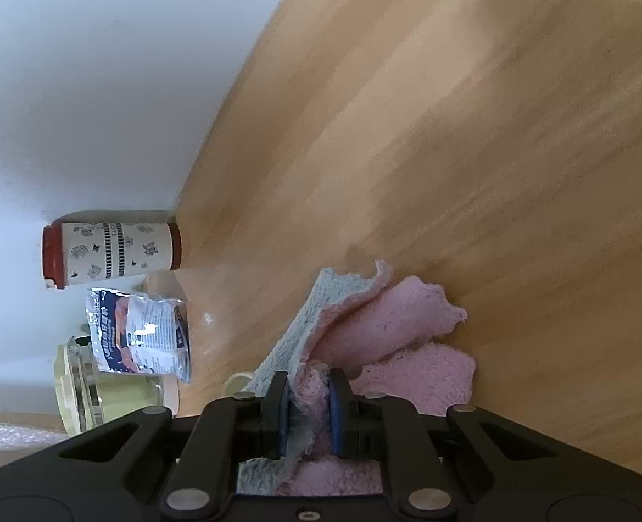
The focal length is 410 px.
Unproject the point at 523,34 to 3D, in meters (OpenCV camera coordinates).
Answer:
(0.085, -0.097, 0.140)

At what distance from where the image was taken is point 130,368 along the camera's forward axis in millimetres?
536

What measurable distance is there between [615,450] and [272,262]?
0.269 m

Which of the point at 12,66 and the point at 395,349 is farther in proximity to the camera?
the point at 12,66

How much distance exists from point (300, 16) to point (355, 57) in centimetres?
7.8

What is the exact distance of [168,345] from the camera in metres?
0.520

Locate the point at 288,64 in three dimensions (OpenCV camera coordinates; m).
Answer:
(-0.024, -0.148, 0.284)

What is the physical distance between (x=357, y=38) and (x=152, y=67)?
0.593 feet

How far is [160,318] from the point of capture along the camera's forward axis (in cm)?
51.6

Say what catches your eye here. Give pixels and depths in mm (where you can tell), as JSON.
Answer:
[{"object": "glass jar", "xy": [106, 396]}, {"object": "pink-and-grey cloth", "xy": [397, 341]}, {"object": "red-lidded patterned cup", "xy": [111, 248], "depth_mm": 467}, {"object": "printed packet", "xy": [144, 336], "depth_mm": 514}, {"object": "worktop", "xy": [534, 154], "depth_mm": 146}]

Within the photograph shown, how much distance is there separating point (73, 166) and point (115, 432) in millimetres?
378

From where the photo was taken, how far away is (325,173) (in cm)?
26.0

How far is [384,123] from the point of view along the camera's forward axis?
0.214 m

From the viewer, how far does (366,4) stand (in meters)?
0.212

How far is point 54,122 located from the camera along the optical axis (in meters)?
0.297

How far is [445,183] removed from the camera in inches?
7.34

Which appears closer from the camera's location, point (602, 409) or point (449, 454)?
point (449, 454)

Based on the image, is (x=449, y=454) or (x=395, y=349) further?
(x=395, y=349)
